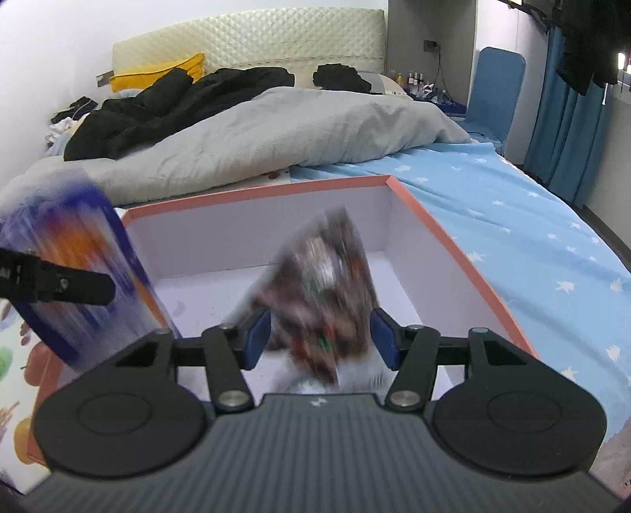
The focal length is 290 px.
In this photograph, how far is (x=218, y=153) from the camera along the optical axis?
0.535 meters

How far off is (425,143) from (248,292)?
58.8cm

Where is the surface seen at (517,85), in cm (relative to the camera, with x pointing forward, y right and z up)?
(106.9, 100.2, 81.3)

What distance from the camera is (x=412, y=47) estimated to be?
159.2 centimetres

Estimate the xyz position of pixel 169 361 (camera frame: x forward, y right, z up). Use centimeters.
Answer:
(6.9, -4.2, -3.2)

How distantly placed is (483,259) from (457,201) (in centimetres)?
16.5

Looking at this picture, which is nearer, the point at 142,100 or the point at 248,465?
the point at 248,465

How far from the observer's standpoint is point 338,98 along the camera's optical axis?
28.64 inches

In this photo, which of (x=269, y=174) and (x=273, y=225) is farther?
(x=269, y=174)

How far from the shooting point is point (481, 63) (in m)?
1.258

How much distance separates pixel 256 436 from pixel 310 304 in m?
0.092

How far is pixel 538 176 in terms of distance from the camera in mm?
1735

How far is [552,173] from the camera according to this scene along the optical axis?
158.2 centimetres

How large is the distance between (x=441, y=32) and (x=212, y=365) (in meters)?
2.191

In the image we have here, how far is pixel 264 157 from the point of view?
538mm

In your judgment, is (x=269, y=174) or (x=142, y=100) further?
(x=142, y=100)

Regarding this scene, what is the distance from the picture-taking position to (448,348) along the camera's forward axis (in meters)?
0.083

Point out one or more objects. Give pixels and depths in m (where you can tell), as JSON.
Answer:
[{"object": "quilted cream headboard", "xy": [252, 43], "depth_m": 1.449}, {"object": "star-print bed", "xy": [513, 221], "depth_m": 0.454}, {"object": "rumpled grey duvet", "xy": [300, 130], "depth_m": 0.553}, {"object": "yellow pillow", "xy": [158, 73]}]
